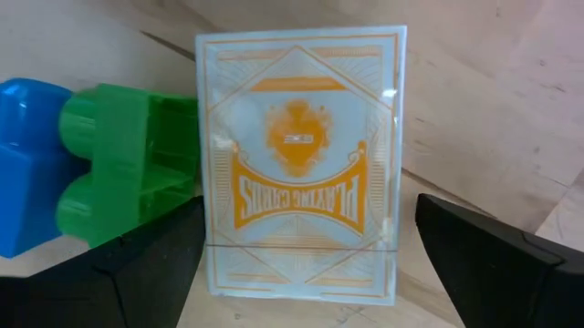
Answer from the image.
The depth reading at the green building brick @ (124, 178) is 9.1 cm.
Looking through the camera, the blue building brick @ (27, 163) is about 9.4 cm away.
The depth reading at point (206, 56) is 9.3 cm.
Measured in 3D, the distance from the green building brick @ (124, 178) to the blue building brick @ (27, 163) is 3.4 cm.
